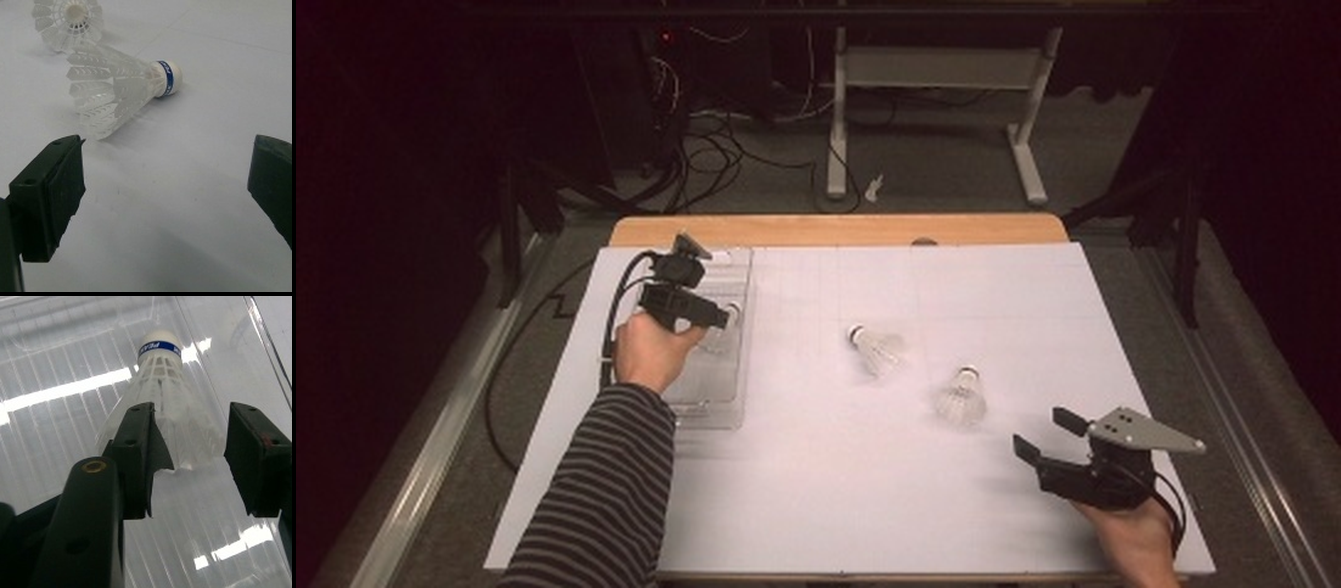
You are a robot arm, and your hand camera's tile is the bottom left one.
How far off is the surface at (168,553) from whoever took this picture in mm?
185 millimetres.
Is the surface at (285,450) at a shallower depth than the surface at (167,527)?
Yes.
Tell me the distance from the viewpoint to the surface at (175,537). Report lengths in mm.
190 millimetres.
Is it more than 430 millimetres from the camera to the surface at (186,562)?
No.
